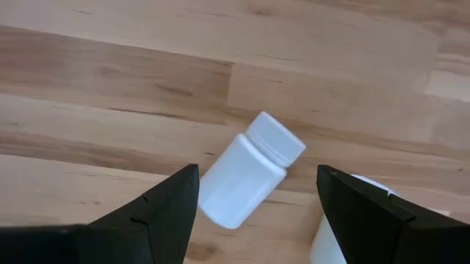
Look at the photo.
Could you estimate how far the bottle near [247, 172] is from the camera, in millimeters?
143 millimeters
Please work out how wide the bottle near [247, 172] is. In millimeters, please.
39 millimeters
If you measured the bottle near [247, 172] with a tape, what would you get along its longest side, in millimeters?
72 millimeters
